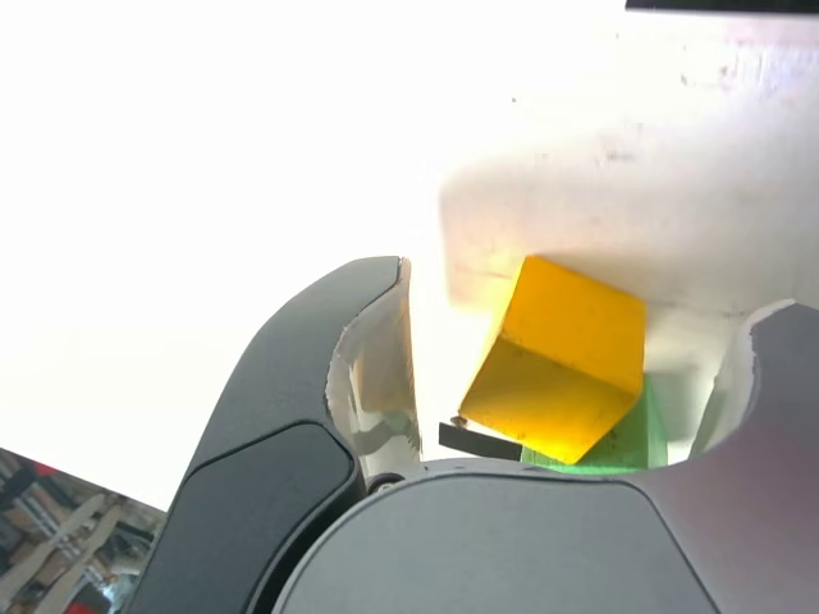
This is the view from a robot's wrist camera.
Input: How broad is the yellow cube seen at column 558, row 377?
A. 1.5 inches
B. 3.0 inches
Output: A.
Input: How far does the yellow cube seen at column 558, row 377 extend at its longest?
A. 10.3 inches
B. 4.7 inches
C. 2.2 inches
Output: C.
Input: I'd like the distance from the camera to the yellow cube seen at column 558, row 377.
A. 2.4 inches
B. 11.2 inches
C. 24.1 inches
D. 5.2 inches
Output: D.
